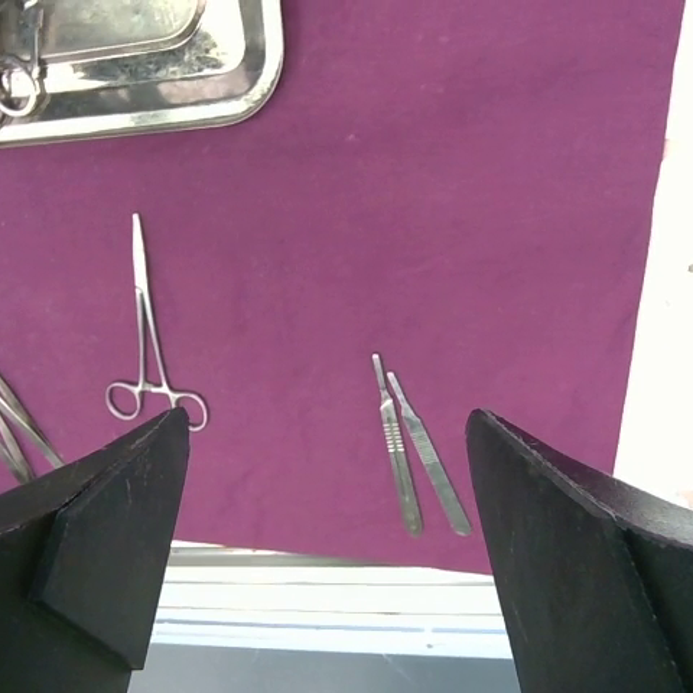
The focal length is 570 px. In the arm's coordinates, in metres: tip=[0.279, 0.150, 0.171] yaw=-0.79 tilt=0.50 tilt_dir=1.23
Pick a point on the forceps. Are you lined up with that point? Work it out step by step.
Forceps: pixel (147, 332)
Going straight down, the gripper lands at: (402, 262)
Gap right in the image ≈ -0.152 m
Gap up in the image ≈ -0.053 m
Image right, in the arm's axes = (cos(yaw), sin(yaw)) = (cos(-0.79), sin(-0.79)) = (0.704, -0.710)
Image up, in the arm's axes = (-sin(yaw), cos(yaw)) = (0.710, 0.704)
Move = gap right × image right + gap up × image up = -0.152 × (0.704, -0.710) + (-0.053) × (0.710, 0.704) = (-0.145, 0.071) m
New position = tip + move = (0.279, 0.150) + (-0.145, 0.071) = (0.134, 0.221) m
Distance to move = √((-0.145)² + 0.071²) = 0.161 m
Lined up (within 0.02 m)? 0.161 ≥ 0.02, so no
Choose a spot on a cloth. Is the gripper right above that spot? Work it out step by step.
Cloth: pixel (436, 173)
Going straight down, the gripper lands at: (402, 262)
Gap right in the image ≈ 0.015 m
Gap up in the image ≈ 0.045 m
Image right, in the arm's axes = (cos(yaw), sin(yaw)) = (cos(-0.79), sin(-0.79)) = (0.704, -0.710)
Image up, in the arm's axes = (-sin(yaw), cos(yaw)) = (0.710, 0.704)
Move = gap right × image right + gap up × image up = 0.015 × (0.704, -0.710) + 0.045 × (0.710, 0.704) = (0.043, 0.021) m
New position = tip + move = (0.279, 0.150) + (0.043, 0.021) = (0.322, 0.171) m
Distance to move = √(0.043² + 0.021²) = 0.048 m
Lined up (within 0.02 m)? 0.048 ≥ 0.02, so no
